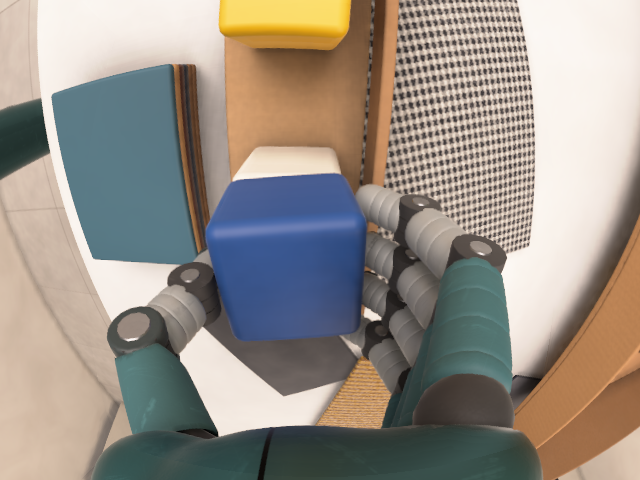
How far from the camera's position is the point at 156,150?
185 millimetres

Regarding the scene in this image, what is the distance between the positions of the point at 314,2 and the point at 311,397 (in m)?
0.480

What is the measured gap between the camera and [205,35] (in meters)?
0.185

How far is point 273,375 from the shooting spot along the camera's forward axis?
1.269 feet

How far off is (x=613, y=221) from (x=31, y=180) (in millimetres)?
1878

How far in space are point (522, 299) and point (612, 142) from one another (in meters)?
0.237

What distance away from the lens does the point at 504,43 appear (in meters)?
0.181

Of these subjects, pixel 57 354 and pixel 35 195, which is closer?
pixel 35 195

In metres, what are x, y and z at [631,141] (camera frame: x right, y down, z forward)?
(0.390, -0.123, 0.217)

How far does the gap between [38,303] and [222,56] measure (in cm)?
202.5

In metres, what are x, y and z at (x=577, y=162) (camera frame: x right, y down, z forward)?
(0.282, -0.085, 0.238)

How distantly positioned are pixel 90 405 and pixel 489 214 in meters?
2.659

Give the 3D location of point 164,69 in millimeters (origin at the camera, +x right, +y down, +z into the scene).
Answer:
(-101, -111, 156)

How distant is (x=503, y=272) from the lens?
1.018 ft

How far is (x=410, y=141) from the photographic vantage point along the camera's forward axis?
229 millimetres

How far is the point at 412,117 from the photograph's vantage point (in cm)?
21.8

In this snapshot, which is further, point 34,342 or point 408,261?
point 34,342

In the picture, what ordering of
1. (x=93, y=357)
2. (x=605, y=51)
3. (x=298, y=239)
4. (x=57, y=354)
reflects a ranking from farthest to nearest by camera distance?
(x=93, y=357) → (x=57, y=354) → (x=605, y=51) → (x=298, y=239)

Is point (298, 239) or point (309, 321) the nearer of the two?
point (298, 239)

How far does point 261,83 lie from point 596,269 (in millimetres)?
500

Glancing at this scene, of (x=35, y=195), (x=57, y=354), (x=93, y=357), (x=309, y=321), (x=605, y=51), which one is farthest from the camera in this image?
(x=93, y=357)

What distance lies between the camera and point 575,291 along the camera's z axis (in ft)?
1.110

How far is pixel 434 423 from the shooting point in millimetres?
40
